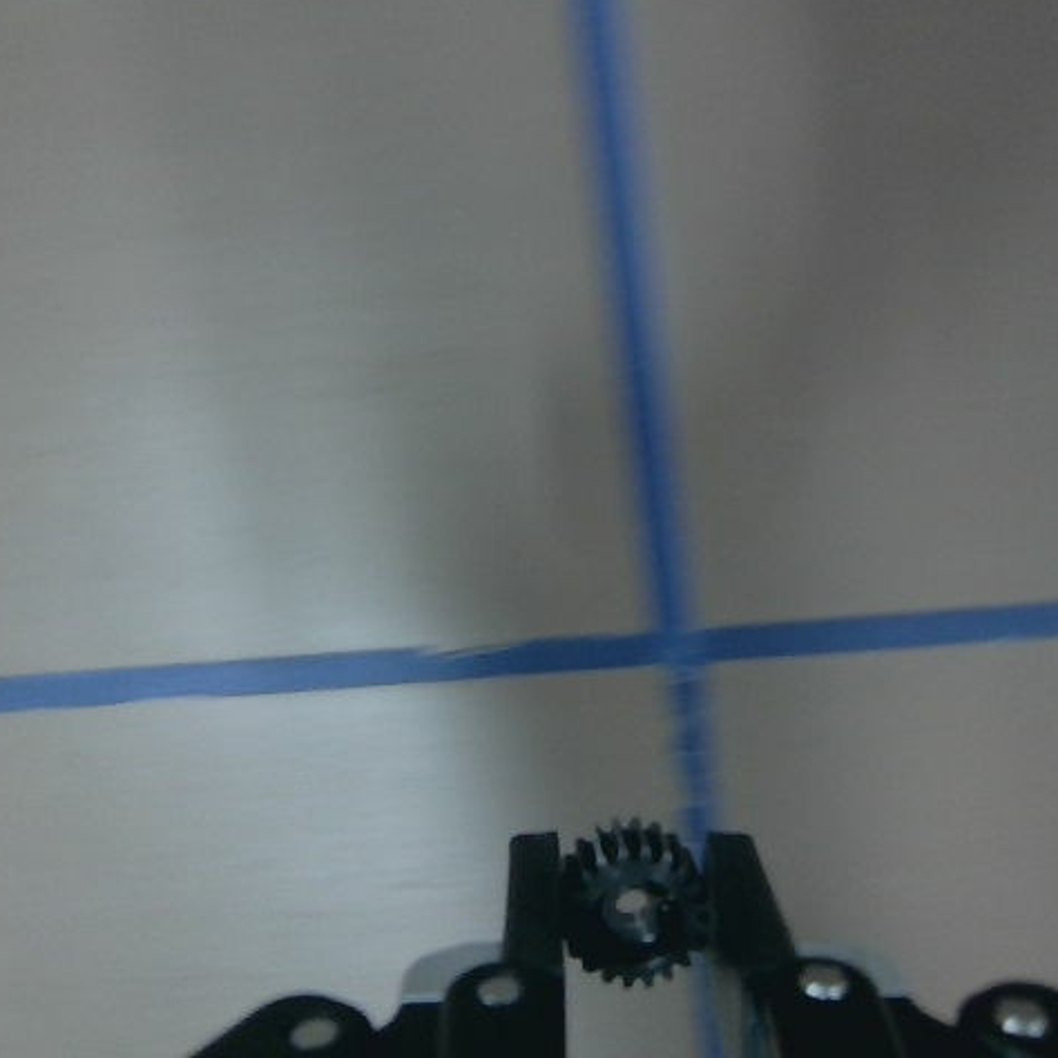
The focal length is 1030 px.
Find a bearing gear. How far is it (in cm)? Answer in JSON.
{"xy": [637, 900], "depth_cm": 13.8}
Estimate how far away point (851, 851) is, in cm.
27.8
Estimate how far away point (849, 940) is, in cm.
28.6
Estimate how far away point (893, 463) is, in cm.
24.8
